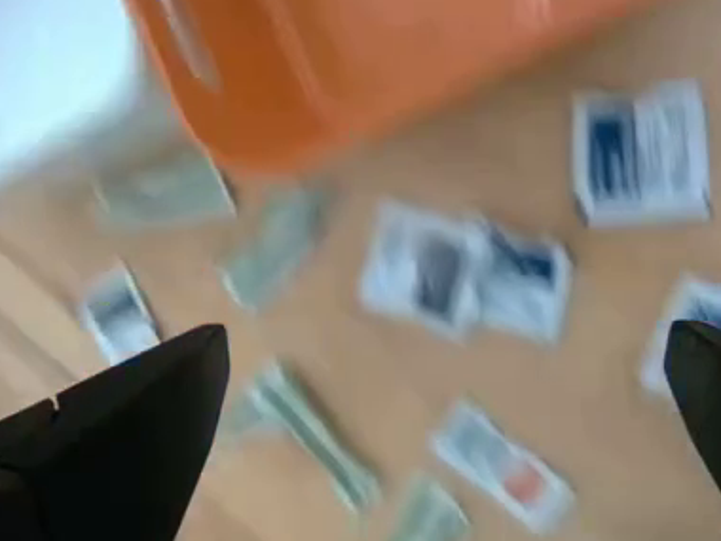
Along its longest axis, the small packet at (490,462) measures 7 cm.
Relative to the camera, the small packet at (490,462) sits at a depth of 29 cm.
